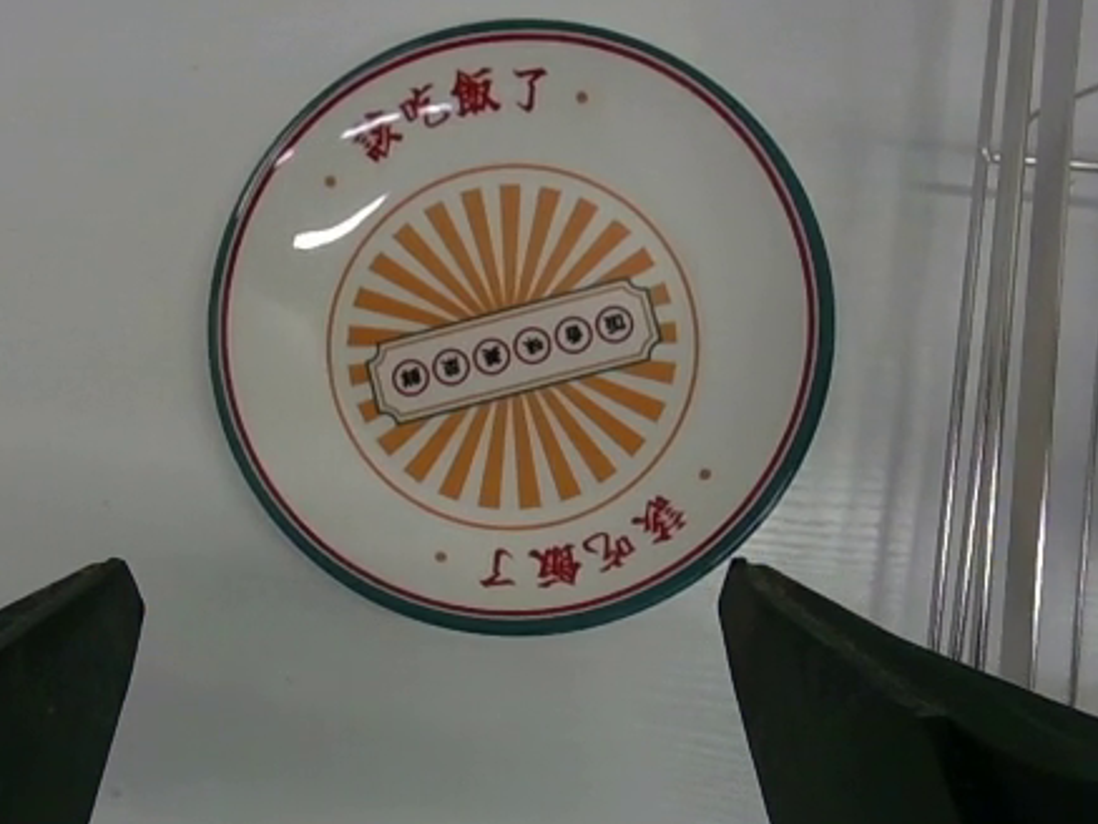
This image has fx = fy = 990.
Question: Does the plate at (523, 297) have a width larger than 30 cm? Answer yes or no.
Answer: no

